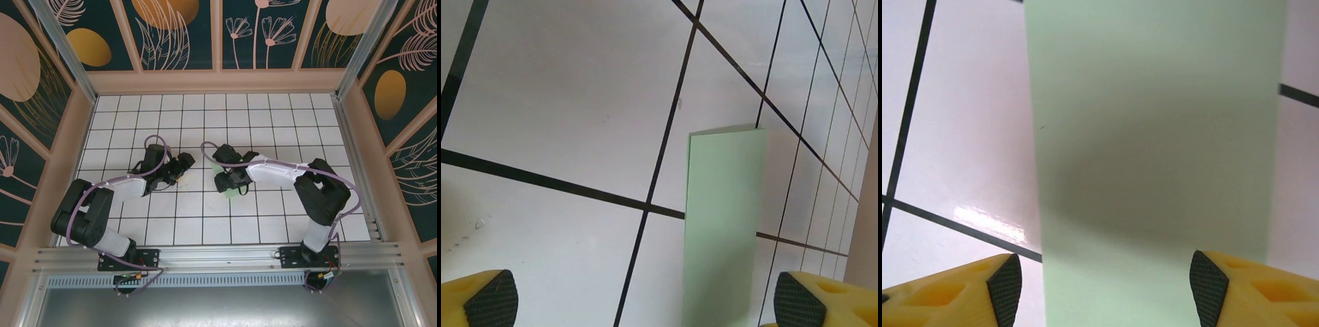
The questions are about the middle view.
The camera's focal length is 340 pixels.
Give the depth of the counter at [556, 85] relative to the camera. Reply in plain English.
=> The counter at [556, 85] sits about 11.9 centimetres away.
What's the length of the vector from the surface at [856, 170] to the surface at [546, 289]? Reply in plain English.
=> I'd say 58.8 centimetres.
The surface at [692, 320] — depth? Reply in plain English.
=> 21.8 centimetres from the camera.
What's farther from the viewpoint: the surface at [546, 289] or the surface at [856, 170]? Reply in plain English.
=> The surface at [856, 170] is deeper.
